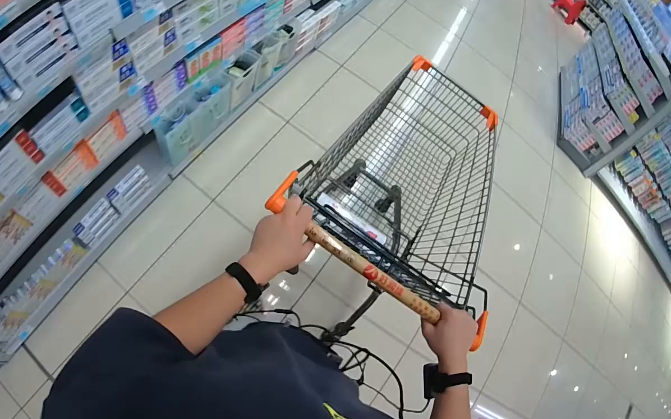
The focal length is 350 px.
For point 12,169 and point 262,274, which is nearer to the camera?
point 262,274

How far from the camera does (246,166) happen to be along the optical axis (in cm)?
165.6

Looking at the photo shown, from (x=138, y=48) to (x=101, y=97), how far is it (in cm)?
19.5

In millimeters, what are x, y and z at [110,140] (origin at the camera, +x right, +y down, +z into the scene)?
(-782, -223, 1005)

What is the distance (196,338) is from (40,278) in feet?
3.16

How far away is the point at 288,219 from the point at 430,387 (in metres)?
0.42

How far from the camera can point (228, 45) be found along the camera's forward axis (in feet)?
4.21

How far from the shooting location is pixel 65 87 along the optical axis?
0.69 meters

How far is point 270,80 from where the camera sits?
170.0 cm

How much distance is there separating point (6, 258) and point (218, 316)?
101.3cm

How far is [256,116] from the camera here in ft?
5.62

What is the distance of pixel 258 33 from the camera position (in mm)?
1432

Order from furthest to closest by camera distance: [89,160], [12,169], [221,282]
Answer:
[89,160], [12,169], [221,282]

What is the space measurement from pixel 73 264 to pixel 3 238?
345mm

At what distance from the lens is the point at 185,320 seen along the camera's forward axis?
16.55 inches

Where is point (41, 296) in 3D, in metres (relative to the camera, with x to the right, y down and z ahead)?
(-1.107, 0.403, 0.954)

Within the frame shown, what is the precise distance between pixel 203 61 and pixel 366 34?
164.6cm

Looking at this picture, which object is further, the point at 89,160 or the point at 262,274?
the point at 89,160

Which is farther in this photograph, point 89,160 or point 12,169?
point 89,160

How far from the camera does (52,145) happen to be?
72.9 cm

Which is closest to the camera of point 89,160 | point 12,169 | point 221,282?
point 221,282

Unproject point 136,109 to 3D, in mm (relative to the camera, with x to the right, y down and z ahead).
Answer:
(-719, -352, 1063)

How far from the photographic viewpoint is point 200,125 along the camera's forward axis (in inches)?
53.58
